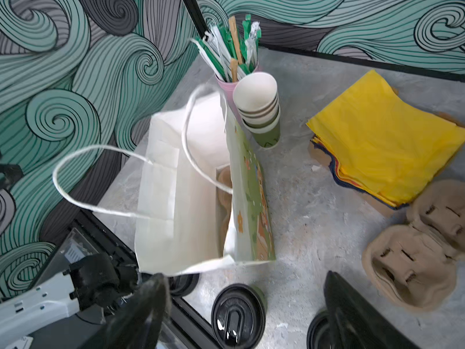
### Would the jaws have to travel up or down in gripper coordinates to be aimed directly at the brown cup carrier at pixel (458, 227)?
Down

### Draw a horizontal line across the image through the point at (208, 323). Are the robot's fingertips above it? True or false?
True

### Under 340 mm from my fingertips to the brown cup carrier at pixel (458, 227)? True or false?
False

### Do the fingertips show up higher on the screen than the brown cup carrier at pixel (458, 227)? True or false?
False

